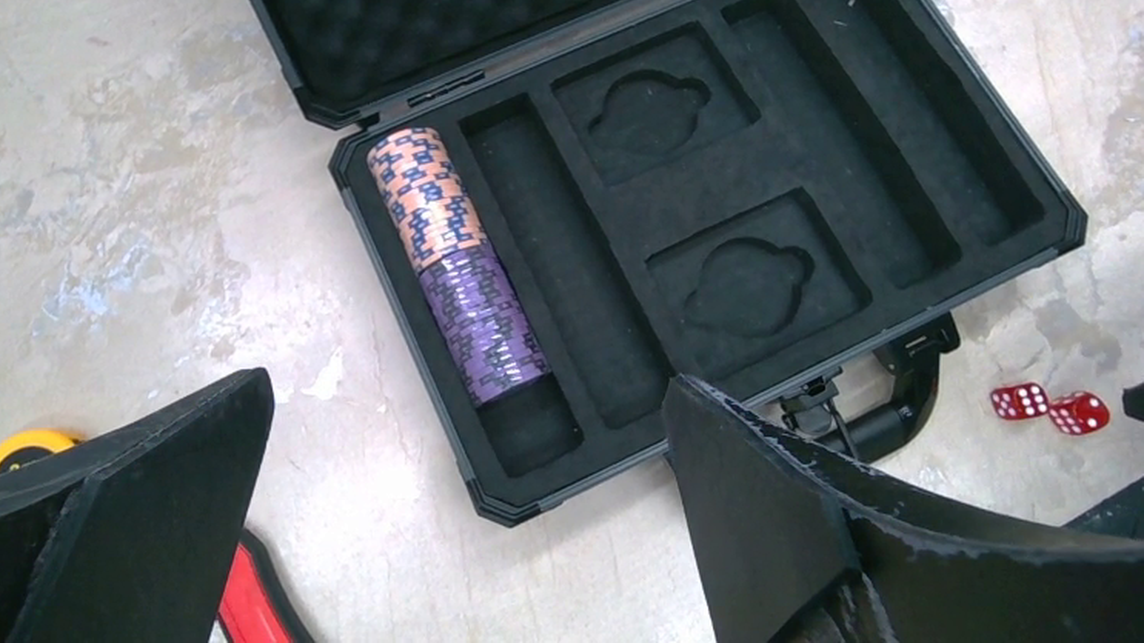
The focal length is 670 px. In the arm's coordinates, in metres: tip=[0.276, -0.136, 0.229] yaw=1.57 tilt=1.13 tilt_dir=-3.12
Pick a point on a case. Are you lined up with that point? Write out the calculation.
Case: at (761, 180)
Where the gripper would land if lowered vertically: (496, 432)
Gap right in the picture ≈ 0.133 m
Gap up in the picture ≈ 0.123 m
Picture right, in the arm's axes = (cos(yaw), sin(yaw)) = (cos(1.57), sin(1.57)) = (0.001, 1.000)
Picture up, in the arm's axes = (-sin(yaw), cos(yaw)) = (-1.000, 0.001)
Move = gap right × picture right + gap up × picture up = 0.133 × (0.001, 1.000) + 0.123 × (-1.000, 0.001) = (-0.123, 0.133) m
Target = tip + move = (0.276, -0.136) + (-0.123, 0.133) = (0.153, -0.003) m
Length of the move = √((-0.123)² + 0.133²) = 0.181 m
Lined up (within 0.02 m)? 0.181 ≥ 0.02, so no
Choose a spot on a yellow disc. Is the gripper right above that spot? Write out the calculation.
Yellow disc: at (31, 443)
Where the gripper would land if lowered vertically: (496, 432)
Gap right in the picture ≈ -0.241 m
Gap up in the picture ≈ -0.008 m
Picture right, in the arm's axes = (cos(yaw), sin(yaw)) = (cos(1.57), sin(1.57)) = (0.001, 1.000)
Picture up, in the arm's axes = (-sin(yaw), cos(yaw)) = (-1.000, 0.001)
Move = gap right × picture right + gap up × picture up = -0.241 × (0.001, 1.000) + (-0.008) × (-1.000, 0.001) = (0.008, -0.241) m
Target = tip + move = (0.276, -0.136) + (0.008, -0.241) = (0.284, -0.377) m
Length of the move = √(0.008² + (-0.241)²) = 0.241 m
Lined up (within 0.02 m)? 0.241 ≥ 0.02, so no
